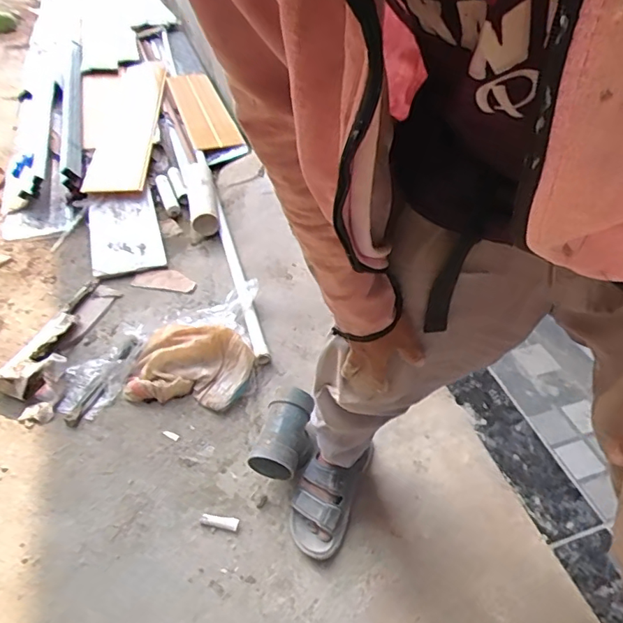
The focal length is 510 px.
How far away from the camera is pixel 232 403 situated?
1.215 metres

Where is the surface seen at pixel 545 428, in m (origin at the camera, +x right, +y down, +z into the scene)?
(0.495, 0.247, 1.079)

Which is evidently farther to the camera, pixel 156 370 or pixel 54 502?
pixel 156 370

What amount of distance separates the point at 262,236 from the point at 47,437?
0.854 m

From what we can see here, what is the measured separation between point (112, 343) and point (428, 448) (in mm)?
854

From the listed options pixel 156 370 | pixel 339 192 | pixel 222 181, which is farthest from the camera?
pixel 222 181

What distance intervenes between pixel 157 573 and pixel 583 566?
74.8 cm

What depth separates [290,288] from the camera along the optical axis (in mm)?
1478

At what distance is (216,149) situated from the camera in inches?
89.22

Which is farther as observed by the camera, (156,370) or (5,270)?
(5,270)

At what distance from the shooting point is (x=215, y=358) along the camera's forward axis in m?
1.251

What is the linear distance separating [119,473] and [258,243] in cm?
82.4

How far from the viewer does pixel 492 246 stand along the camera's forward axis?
0.461 meters

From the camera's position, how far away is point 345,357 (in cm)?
66.1

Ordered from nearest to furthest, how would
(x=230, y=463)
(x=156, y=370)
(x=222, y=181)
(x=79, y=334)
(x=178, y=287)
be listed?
(x=230, y=463) < (x=156, y=370) < (x=79, y=334) < (x=178, y=287) < (x=222, y=181)

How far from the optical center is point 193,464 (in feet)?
3.577

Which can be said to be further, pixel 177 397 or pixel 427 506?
pixel 177 397

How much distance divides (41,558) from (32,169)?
1.414 metres

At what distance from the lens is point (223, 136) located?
2375 mm

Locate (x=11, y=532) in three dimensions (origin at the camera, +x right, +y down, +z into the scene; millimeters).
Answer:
(-573, 423, 976)

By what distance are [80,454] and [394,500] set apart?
0.670 metres

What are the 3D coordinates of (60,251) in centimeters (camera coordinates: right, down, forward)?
(-81.1, -19.5, 165.0)

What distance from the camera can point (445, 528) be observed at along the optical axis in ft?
3.130
